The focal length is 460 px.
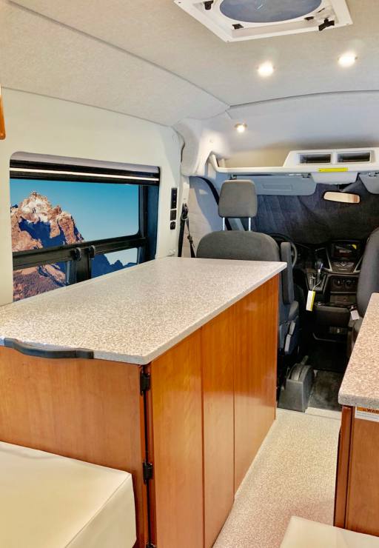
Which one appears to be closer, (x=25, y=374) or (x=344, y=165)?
(x=25, y=374)

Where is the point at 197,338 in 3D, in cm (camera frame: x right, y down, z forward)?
(3, 22, 159)

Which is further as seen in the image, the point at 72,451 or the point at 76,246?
the point at 76,246

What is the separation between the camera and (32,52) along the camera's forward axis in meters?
1.71

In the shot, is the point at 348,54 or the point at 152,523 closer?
the point at 152,523

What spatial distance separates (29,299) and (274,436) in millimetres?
1654

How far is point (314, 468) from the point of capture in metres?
2.41

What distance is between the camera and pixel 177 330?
4.66ft

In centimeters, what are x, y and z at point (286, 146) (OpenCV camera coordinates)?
(81, -106, 382)

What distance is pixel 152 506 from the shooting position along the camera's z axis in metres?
1.35

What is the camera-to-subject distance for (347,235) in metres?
4.38

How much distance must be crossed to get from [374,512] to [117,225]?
8.32ft

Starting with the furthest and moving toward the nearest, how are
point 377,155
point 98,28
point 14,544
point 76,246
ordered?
point 377,155 → point 76,246 → point 98,28 → point 14,544

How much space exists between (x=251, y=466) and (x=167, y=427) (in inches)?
48.0

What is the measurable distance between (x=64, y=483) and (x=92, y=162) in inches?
68.7

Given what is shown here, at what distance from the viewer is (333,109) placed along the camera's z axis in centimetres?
313

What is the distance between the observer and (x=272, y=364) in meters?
2.76

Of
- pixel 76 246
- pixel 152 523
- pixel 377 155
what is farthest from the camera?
pixel 377 155

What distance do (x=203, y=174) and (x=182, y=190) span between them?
10.4 inches

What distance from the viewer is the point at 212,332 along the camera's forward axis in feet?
5.72

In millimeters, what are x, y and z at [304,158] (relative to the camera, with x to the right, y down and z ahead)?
(953, -953, 3805)

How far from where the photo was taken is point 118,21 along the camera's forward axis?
5.52ft

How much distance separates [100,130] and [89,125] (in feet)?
0.34
